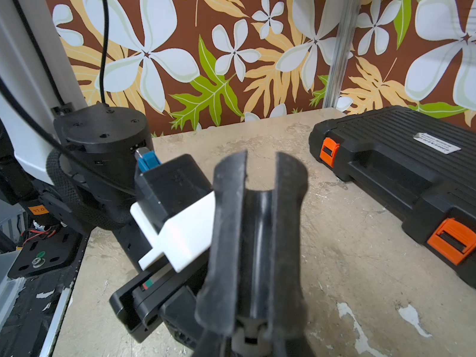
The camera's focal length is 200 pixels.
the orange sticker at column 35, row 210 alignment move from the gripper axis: left 31.4 cm and down 8.2 cm
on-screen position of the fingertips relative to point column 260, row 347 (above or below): above
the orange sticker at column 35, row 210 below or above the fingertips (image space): above
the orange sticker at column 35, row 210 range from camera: 29.4 cm
